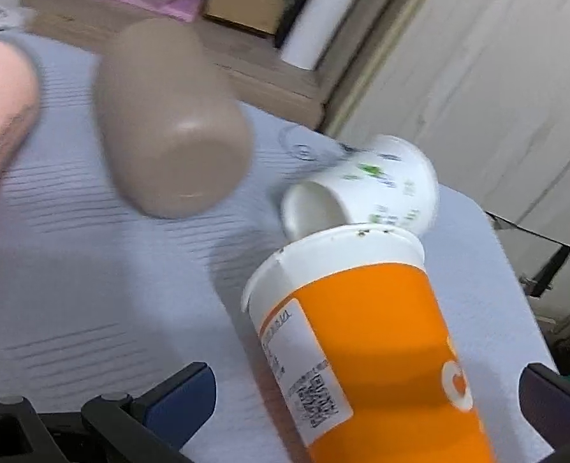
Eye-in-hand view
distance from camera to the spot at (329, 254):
171mm
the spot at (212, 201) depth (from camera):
253mm
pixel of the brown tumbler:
(171, 117)
